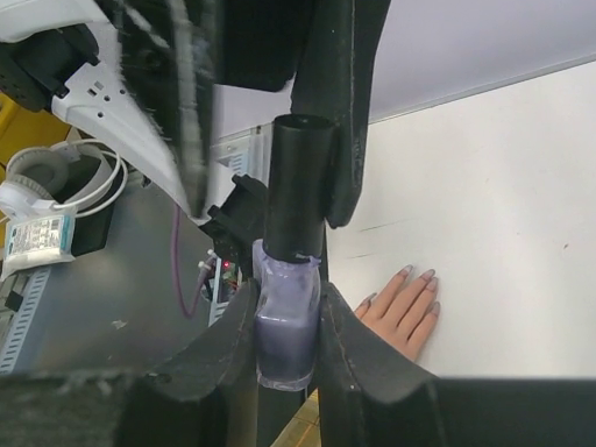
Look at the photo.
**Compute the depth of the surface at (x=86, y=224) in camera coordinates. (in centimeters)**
Around 79.6 cm

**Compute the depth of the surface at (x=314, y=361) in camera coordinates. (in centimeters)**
Around 11.9 cm

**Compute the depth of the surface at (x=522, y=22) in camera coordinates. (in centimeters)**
Around 69.3 cm

